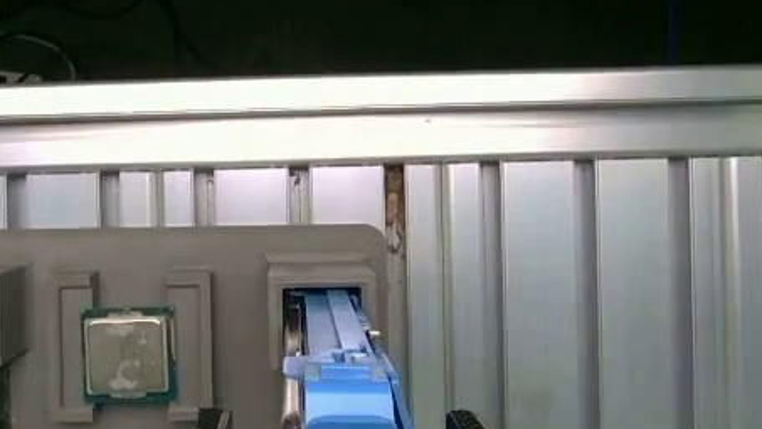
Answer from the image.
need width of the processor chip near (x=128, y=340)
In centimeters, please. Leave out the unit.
3.4
